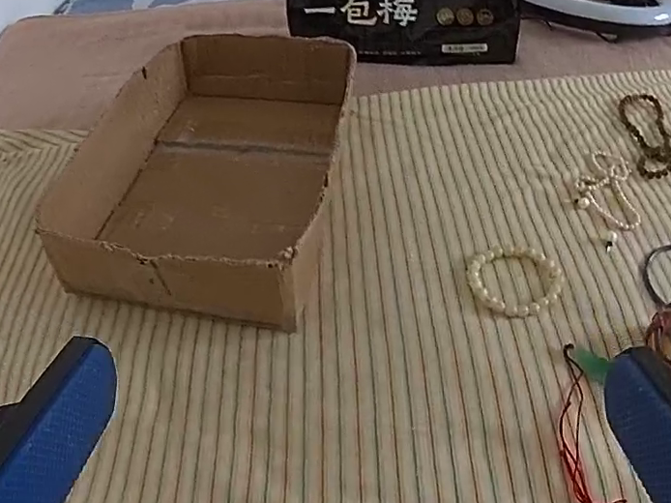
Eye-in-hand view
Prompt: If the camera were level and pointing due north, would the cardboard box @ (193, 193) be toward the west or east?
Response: west

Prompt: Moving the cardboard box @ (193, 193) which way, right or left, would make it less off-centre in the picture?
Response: right

